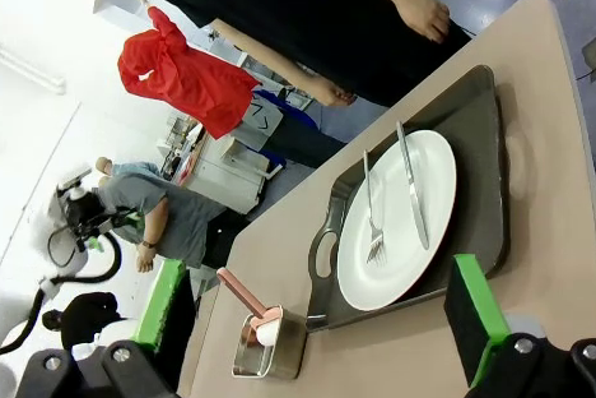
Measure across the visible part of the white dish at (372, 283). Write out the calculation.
Actual size ≈ 25.4 cm
Edge pixels: (354, 306), (440, 134)
Size in pixels = √((440 - 354)² + (306 - 134)²) = 192 px
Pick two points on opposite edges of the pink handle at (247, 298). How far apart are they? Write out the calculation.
Actual size ≈ 11.2 cm
Edge pixels: (218, 269), (264, 315)
Size in pixels = √((264 - 218)² + (315 - 269)²) = 65 px
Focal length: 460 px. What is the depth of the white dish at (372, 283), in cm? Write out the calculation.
Depth = focal length · actual size / size in pixels = 460 · 25.4 / 192 = 60.9 cm
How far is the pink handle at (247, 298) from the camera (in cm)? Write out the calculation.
Depth = focal length · actual size / size in pixels = 460 · 11.2 / 65 = 79.3 cm
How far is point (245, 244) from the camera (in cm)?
128.8
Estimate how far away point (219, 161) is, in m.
4.591
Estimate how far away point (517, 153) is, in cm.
48.2
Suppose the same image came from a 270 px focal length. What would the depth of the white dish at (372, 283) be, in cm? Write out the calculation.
Depth = focal length · actual size / size in pixels = 270 · 25.4 / 192 = 35.7 cm
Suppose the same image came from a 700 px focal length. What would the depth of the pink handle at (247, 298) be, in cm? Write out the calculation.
Depth = focal length · actual size / size in pixels = 700 · 11.2 / 65 = 120.6 cm
